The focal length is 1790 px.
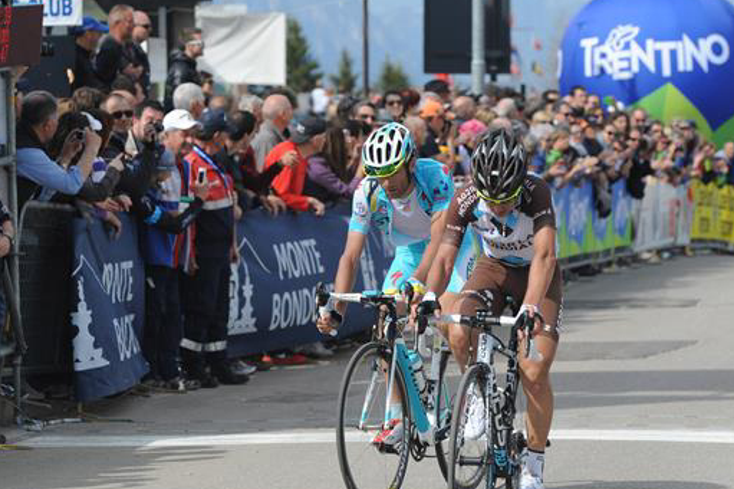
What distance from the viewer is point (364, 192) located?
9.51 metres

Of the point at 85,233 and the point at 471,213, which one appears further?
the point at 85,233

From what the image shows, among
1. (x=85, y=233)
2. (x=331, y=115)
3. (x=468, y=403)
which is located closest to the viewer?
(x=468, y=403)

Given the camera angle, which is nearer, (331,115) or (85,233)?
(85,233)

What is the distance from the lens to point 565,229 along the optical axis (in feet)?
79.2

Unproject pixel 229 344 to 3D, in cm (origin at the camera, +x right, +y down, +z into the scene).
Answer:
(-114, 83, 1483)

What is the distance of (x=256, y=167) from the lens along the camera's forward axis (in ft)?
50.3

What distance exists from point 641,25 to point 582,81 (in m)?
1.81

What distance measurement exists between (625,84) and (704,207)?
5.66 m

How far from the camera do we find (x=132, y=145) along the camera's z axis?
1355 centimetres

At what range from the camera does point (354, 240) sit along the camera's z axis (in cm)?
933

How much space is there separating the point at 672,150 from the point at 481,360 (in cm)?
2491

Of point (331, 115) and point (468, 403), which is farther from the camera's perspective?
point (331, 115)

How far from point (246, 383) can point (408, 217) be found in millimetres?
5025

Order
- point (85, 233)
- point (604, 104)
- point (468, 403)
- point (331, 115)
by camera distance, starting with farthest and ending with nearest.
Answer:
point (604, 104) > point (331, 115) > point (85, 233) > point (468, 403)

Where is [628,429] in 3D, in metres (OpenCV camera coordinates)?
(1.62, 1.15, 11.15)

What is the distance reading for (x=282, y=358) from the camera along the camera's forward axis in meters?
15.8

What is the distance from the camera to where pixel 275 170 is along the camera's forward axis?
15.5 m

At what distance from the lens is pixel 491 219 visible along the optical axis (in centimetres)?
857

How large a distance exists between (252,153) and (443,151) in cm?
435

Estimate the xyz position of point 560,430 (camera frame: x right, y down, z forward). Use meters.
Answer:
(1.21, 1.16, 11.15)

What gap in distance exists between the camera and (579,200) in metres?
25.2

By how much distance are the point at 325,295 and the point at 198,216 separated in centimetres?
535
